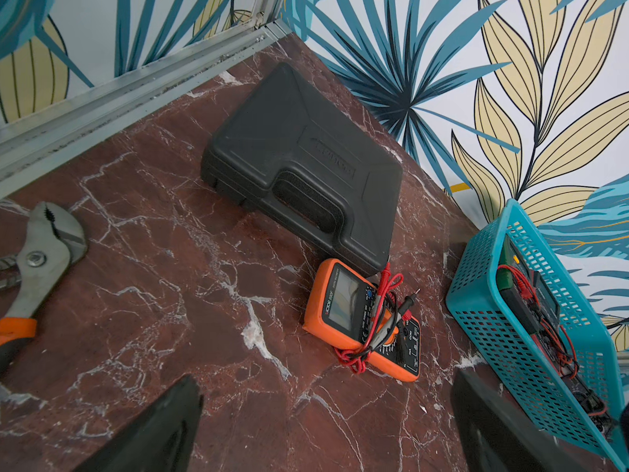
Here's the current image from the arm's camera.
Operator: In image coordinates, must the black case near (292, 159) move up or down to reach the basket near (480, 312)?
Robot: down
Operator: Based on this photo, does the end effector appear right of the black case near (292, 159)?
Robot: yes
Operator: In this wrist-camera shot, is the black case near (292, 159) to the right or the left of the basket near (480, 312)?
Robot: left
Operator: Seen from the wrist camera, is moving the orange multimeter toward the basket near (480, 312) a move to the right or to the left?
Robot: right
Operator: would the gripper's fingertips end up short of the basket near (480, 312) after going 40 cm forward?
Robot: no
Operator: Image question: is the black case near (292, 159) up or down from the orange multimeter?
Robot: up
